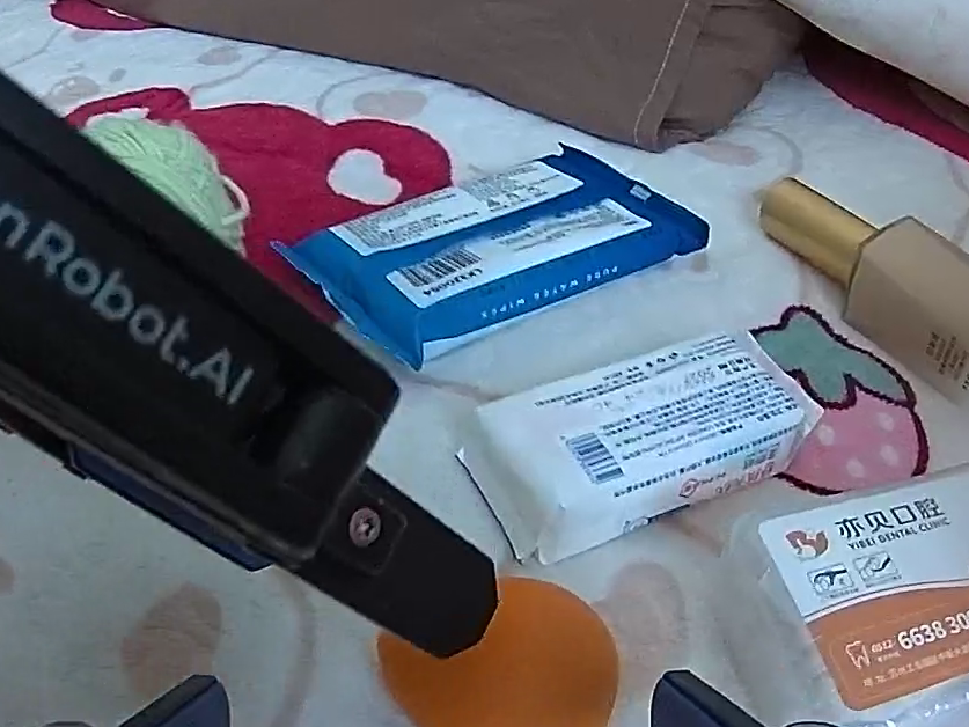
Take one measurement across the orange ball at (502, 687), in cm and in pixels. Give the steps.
Real size ≈ 4.2 cm
Edges: (417, 725), (613, 639)
Apparent size = √((613 − 417)² + (725 − 639)²) = 214 px
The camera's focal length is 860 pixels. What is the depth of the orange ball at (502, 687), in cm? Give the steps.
Depth = focal length × real size / apparent size = 860 × 4.2 / 214 = 16.9 cm
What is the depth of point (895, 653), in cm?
14.8
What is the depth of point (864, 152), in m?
0.320
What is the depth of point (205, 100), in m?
0.407
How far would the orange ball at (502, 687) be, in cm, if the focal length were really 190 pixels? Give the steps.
Depth = focal length × real size / apparent size = 190 × 4.2 / 214 = 3.7 cm
